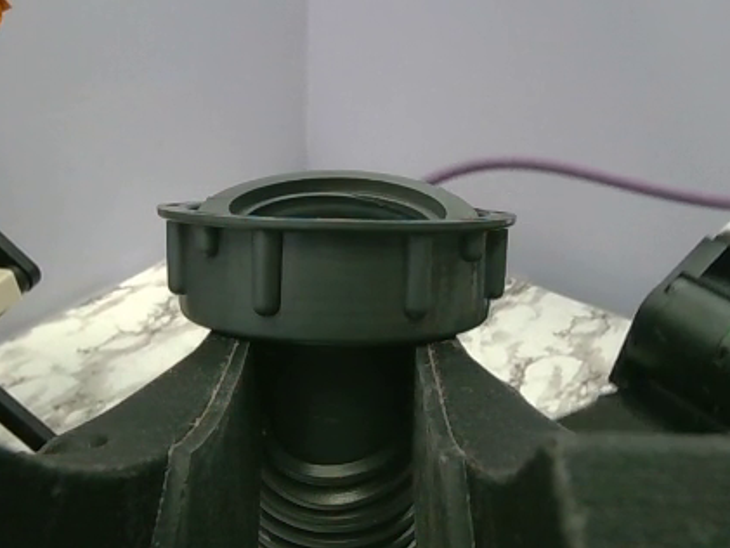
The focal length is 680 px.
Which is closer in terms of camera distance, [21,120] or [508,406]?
[508,406]

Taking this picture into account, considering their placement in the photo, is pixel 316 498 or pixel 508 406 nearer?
pixel 508 406

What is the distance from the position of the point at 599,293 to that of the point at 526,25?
0.378m

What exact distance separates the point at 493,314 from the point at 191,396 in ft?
2.593

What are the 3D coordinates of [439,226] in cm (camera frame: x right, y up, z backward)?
(1.2, 0.8, -11.2)

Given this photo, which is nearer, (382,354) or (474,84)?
(382,354)

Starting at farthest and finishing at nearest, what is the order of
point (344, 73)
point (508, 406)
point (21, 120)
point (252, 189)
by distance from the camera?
point (344, 73), point (21, 120), point (252, 189), point (508, 406)

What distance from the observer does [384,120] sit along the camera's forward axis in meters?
1.038

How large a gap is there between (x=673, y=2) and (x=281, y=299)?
2.574 ft

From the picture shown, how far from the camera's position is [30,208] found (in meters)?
0.772

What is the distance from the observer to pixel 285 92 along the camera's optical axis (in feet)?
3.477

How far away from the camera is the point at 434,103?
97.2 cm

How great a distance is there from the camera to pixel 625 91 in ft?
2.647

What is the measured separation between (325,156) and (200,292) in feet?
3.434

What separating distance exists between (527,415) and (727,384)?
0.758 ft

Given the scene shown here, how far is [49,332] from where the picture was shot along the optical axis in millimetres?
808

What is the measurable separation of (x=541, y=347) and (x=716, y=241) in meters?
0.245

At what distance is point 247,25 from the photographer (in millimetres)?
940

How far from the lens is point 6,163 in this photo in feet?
2.395

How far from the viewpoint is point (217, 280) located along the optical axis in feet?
0.372

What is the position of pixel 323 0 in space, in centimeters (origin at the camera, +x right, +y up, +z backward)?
(-6.3, 41.6, -100.9)

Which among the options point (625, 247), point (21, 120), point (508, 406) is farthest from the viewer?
point (625, 247)

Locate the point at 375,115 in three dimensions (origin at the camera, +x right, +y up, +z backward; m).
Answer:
(0.016, 0.247, -1.044)
